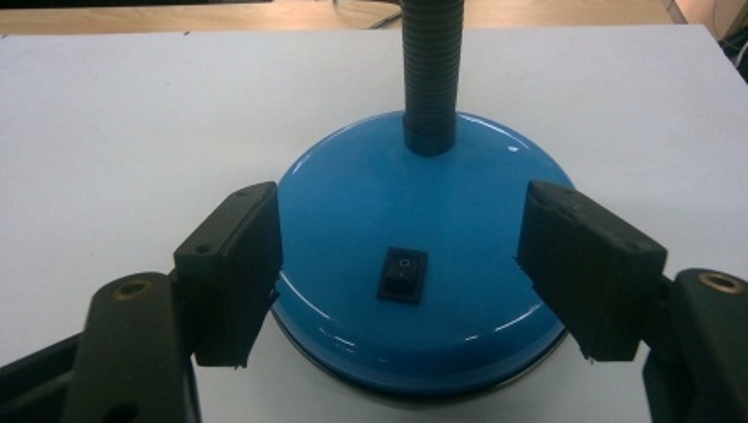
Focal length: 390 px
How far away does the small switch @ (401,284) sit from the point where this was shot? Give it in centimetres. 14 cm.
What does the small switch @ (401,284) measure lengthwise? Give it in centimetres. My estimate is 2 cm.
